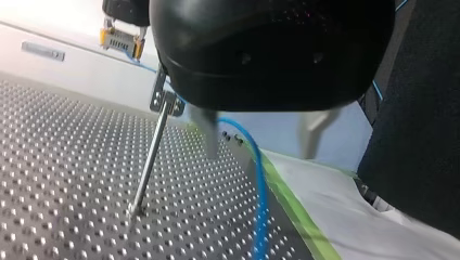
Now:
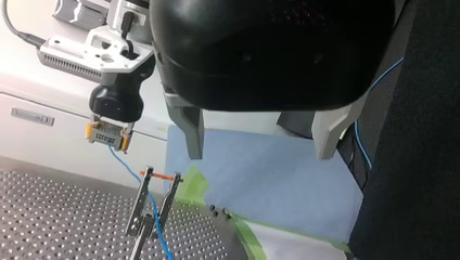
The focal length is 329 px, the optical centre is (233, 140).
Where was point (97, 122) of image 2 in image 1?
[110, 28]
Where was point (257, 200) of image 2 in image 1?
[268, 134]
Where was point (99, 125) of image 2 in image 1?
[112, 31]
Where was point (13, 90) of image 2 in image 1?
[22, 24]
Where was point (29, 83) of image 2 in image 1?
[37, 20]
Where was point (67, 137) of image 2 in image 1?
[78, 72]
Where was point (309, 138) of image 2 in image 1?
hidden
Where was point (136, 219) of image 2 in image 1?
[157, 95]
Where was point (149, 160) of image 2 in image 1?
hidden
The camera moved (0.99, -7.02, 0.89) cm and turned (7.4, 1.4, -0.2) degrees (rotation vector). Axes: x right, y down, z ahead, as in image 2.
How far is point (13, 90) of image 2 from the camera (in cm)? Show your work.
Same point in image 1: (22, 24)
Lens distortion: small
Corrected for the turn = (22, 24) rotated by (-7.4, -1.4, 0.2) degrees = (19, 68)
Parallax in y = 68 - 90 = -22 px
Pixels from centre = 68 - 140 = -72 px
Depth = (focal length * move down - pixels from centre * move ahead) / parallax = (329 * (-7.02) - (-72) * 0.89) / (-22) = (-2309.58 - (-64.08)) / (-22) = -2245.5 / (-22) = 102.1 cm
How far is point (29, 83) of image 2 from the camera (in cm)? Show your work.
Same point in image 1: (37, 20)
Lens distortion: small
Corrected for the turn = (37, 20) rotated by (-7.4, -1.4, 0.2) degrees = (34, 64)
Parallax in y = 64 - 83 = -19 px
Pixels from centre = 64 - 140 = -76 px
Depth = (focal length * move down - pixels from centre * move ahead) / parallax = (329 * (-7.02) - (-76) * 0.89) / (-19) = (-2309.58 - (-67.64)) / (-19) = -2241.94 / (-19) = 118.0 cm
